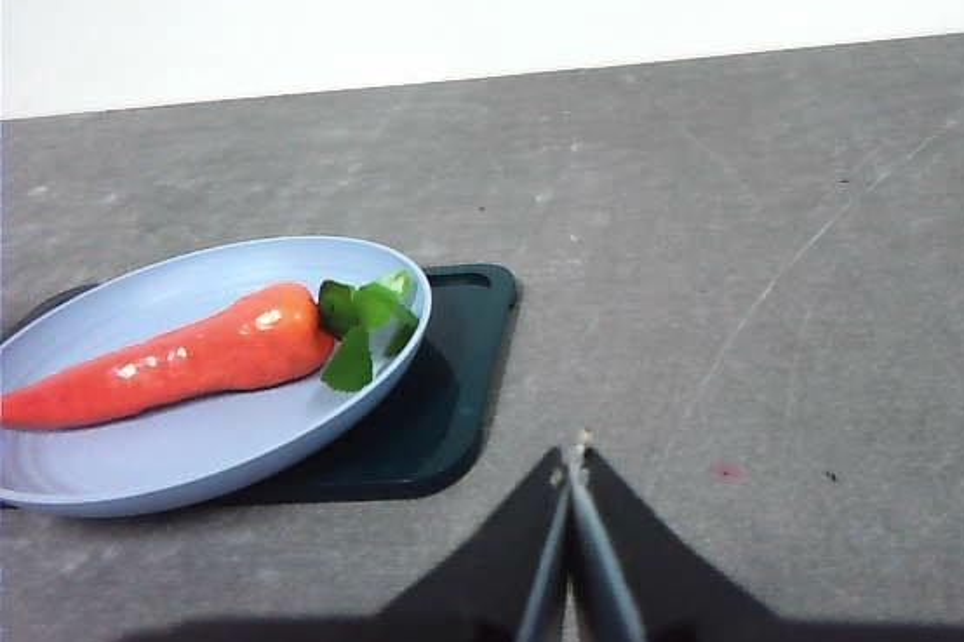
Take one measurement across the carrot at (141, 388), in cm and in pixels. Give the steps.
Physical span ~ 11.8 cm
Edge pixels: (45, 427), (316, 318)
Apparent span = sqrt((316 - 45)**2 + (427 - 318)**2) = 292 px
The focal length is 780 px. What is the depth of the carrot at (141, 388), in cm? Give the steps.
Depth = focal length * physical span / apparent span = 780 * 11.8 / 292 = 31.5 cm
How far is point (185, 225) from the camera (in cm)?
53.0
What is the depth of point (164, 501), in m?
0.277
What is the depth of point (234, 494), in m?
0.307
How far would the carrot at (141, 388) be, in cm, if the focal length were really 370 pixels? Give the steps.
Depth = focal length * physical span / apparent span = 370 * 11.8 / 292 = 15.0 cm
